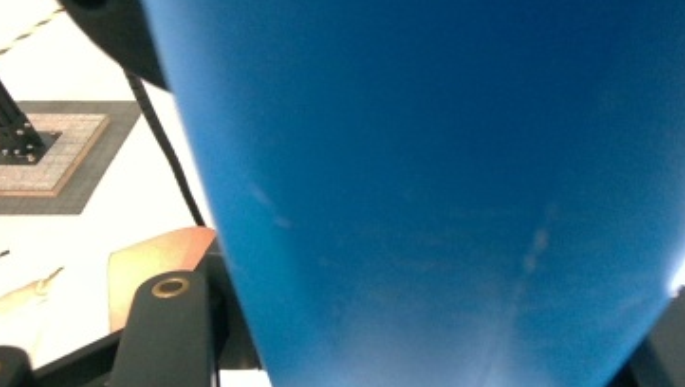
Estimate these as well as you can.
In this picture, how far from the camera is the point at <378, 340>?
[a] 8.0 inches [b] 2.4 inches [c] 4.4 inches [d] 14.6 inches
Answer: [b]
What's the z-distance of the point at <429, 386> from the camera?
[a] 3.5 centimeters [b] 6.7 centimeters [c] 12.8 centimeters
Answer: [b]
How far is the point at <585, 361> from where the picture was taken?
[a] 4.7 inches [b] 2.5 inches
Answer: [b]
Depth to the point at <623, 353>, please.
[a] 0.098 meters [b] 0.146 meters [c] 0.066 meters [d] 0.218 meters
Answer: [c]
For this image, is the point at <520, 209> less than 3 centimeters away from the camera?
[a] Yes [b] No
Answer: [b]
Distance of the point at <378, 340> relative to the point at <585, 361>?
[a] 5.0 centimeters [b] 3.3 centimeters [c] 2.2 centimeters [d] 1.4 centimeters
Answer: [b]
